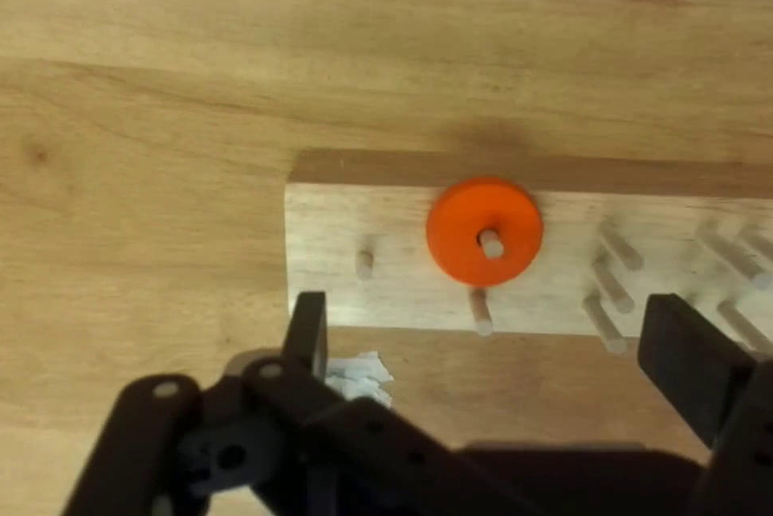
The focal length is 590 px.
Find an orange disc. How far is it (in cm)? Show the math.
Location: (462, 229)
Edges: (434, 256), (535, 206)
Size in pixels = √((535 - 434)² + (256 - 206)²) = 113 px
Real size ≈ 3.5 cm
Distance from the camera = focal length × real size / size in pixels = 590 × 3.5 / 113 = 18.3 cm
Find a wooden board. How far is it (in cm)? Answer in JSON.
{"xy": [410, 282], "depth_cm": 20.8}
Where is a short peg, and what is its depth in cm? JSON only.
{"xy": [364, 265], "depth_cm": 20.1}
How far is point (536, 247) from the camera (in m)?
0.186
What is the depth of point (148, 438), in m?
0.094
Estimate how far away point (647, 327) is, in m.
0.157
